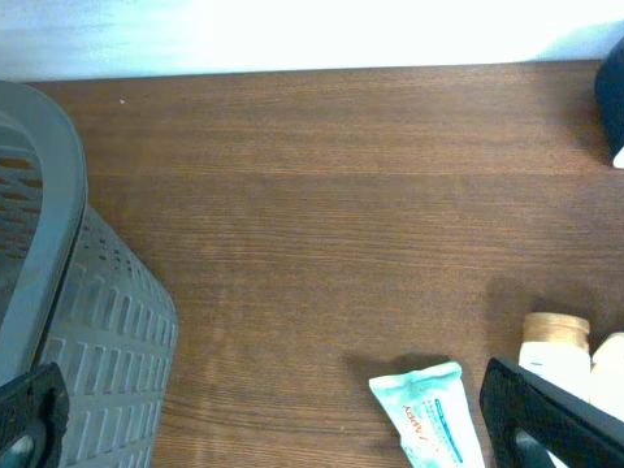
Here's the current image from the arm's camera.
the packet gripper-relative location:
12.4 cm to the right, then 21.0 cm down, then 19.2 cm forward
